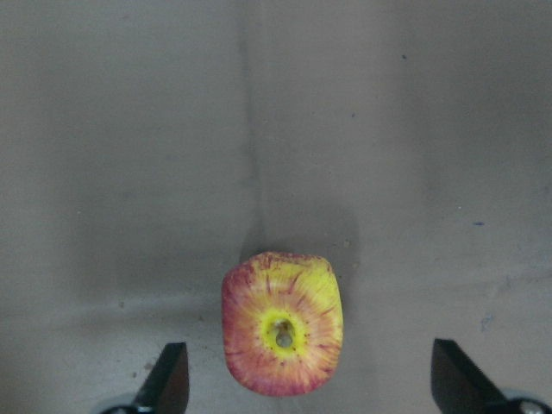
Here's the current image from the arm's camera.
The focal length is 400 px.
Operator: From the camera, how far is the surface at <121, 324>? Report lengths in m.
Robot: 0.234 metres
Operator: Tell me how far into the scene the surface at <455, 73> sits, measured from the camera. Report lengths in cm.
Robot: 24.3 centimetres
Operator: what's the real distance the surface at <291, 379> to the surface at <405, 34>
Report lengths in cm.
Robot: 20.5 centimetres
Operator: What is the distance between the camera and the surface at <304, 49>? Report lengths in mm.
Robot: 239 millimetres
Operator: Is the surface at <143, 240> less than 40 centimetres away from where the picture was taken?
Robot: Yes
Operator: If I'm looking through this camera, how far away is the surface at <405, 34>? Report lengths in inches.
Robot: 9.5 inches
